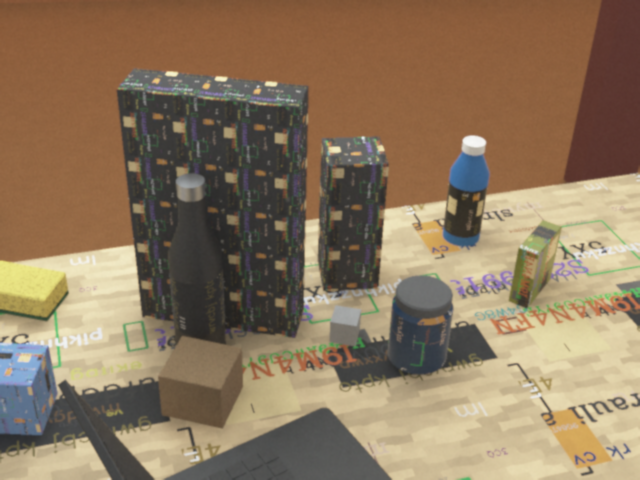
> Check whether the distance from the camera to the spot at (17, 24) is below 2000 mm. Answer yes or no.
No
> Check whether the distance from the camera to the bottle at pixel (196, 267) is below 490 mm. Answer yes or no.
No
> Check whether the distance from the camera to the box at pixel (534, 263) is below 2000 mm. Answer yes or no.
Yes
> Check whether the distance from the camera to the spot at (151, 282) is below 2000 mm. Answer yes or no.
Yes
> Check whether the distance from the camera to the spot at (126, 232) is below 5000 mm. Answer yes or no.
Yes
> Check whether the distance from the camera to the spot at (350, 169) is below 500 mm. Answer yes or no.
No
